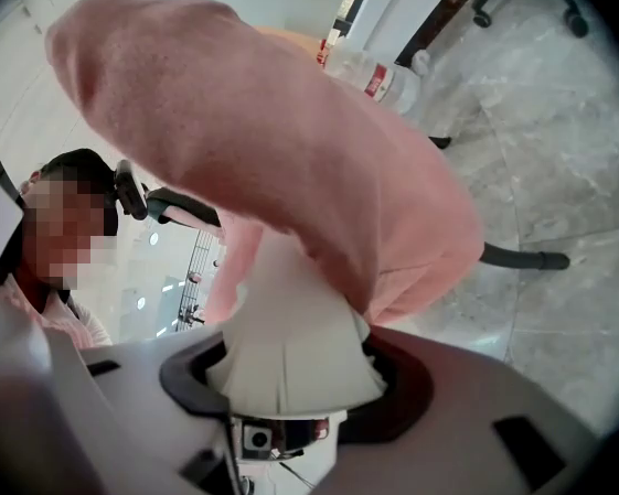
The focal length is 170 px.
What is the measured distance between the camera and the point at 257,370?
0.060 metres

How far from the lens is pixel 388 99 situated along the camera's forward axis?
2.003 ft

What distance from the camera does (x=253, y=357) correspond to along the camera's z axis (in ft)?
0.209

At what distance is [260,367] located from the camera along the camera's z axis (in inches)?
2.41

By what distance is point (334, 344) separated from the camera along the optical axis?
7.2cm

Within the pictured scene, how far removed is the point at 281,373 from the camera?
61 millimetres

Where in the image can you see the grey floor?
[558, 158]

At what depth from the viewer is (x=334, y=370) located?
64 millimetres

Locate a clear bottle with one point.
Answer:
[376, 75]

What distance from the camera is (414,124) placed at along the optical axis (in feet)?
1.993
